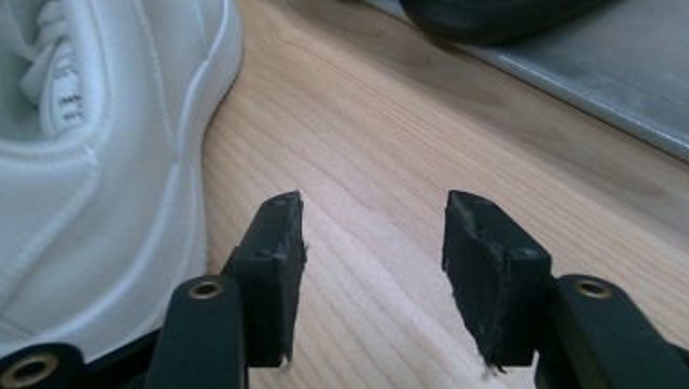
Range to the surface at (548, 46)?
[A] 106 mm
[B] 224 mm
B
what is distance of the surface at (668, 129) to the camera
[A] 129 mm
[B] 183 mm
B
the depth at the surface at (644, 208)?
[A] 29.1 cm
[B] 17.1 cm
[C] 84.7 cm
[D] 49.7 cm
B
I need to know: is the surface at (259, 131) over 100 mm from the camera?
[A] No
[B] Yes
B
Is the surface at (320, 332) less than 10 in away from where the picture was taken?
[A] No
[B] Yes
B
